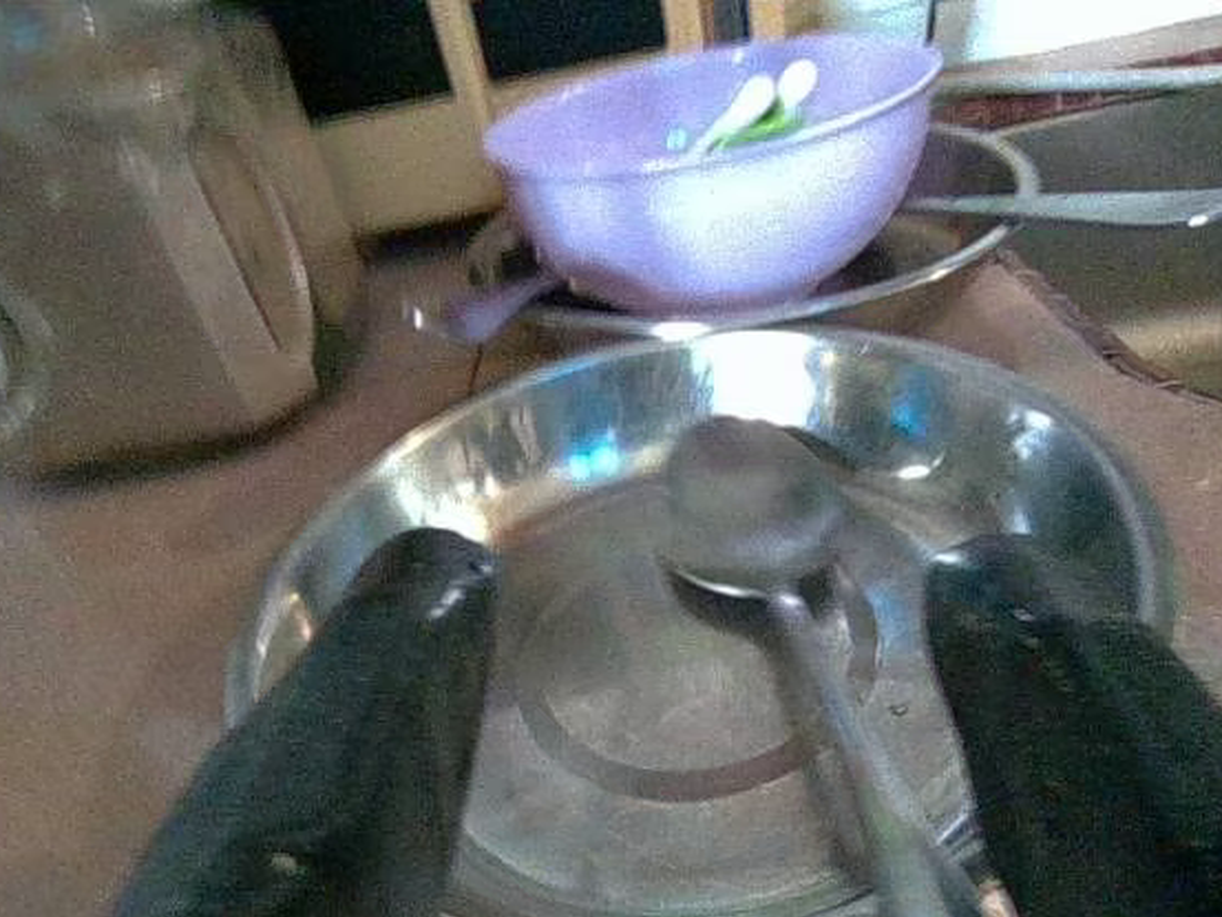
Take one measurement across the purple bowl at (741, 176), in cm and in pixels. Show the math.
Real size ≈ 12.0 cm
Opposite edges: (513, 213), (919, 149)
Size in pixels = √((919 − 513)² + (213 − 149)²) = 411 px
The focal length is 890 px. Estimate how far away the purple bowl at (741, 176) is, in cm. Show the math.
Depth = focal length × real size ÷ size in pixels = 890 × 12.0 ÷ 411 = 26.0 cm
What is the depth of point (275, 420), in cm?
29.4
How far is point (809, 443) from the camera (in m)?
0.211
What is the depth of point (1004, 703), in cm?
8.0
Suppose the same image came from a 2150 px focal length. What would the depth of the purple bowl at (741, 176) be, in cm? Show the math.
Depth = focal length × real size ÷ size in pixels = 2150 × 12.0 ÷ 411 = 62.8 cm
